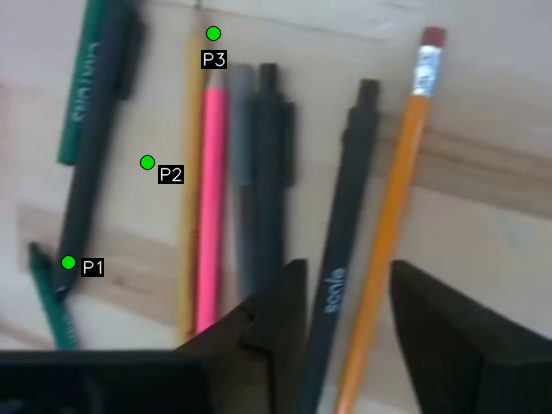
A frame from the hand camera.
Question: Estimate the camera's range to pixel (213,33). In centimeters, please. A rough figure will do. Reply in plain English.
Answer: Its depth is about 14 cm.

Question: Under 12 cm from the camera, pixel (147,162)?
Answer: no

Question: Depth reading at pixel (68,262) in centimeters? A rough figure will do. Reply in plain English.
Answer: It's 18 cm away.

